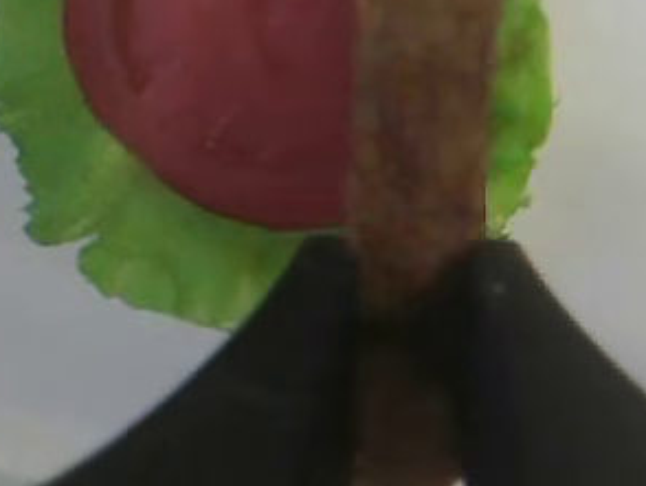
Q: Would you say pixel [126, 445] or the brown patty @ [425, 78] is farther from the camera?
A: The brown patty @ [425, 78]
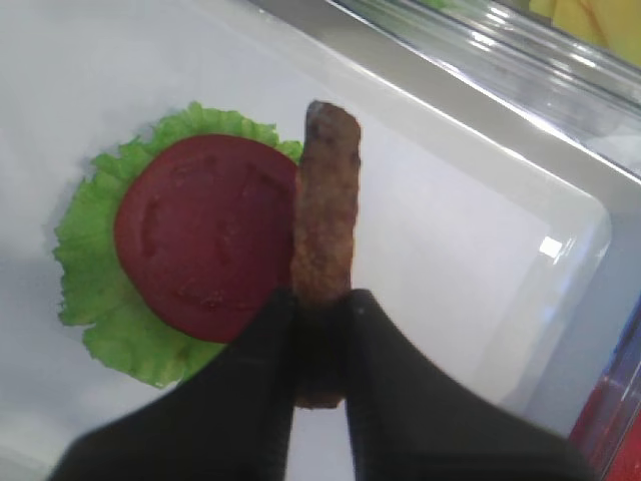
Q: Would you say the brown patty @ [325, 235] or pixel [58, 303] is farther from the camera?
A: Pixel [58, 303]
